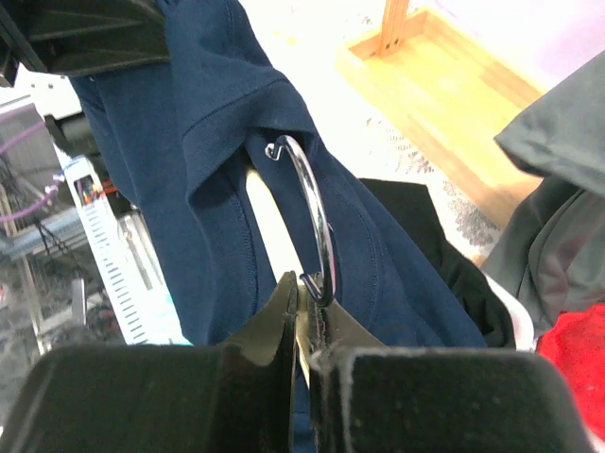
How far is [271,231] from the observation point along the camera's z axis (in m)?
0.183

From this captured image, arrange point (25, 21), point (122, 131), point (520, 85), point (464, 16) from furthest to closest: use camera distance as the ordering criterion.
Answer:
point (464, 16) → point (520, 85) → point (122, 131) → point (25, 21)

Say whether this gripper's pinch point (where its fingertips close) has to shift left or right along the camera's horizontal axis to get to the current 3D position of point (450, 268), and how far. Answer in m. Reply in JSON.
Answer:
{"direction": "right", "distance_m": 0.122}

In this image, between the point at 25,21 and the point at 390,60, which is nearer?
the point at 25,21

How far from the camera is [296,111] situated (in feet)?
0.588

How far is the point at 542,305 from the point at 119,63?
520mm

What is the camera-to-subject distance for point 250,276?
0.614ft

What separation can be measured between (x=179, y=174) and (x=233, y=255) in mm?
62

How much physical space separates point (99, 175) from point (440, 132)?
0.546m

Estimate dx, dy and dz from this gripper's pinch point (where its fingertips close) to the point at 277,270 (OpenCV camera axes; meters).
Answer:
(-0.012, 0.000, 0.022)

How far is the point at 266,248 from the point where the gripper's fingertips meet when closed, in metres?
0.039

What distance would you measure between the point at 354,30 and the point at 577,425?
2.831 ft

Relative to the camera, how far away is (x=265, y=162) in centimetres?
19.1

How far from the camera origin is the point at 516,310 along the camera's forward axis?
403mm

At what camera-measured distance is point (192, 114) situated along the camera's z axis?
0.172m

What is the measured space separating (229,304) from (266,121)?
0.094 meters

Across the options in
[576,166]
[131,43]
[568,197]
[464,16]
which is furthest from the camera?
[464,16]

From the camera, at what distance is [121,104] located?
19.6 cm

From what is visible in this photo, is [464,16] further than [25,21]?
Yes

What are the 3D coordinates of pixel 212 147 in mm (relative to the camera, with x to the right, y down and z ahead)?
(-44, -39, 172)

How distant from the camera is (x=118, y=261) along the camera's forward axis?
53.7 cm

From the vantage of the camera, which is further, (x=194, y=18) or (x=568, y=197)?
(x=568, y=197)

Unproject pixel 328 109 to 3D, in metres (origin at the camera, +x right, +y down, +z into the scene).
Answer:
(0.041, -0.221, 0.670)

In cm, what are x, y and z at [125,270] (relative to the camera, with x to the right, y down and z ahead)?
(-26.1, 5.7, 53.1)

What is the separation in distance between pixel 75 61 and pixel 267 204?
113 mm

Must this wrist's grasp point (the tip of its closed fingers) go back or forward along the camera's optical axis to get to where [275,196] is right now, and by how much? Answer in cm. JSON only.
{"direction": "forward", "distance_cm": 4.8}

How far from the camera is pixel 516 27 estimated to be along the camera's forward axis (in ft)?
2.343
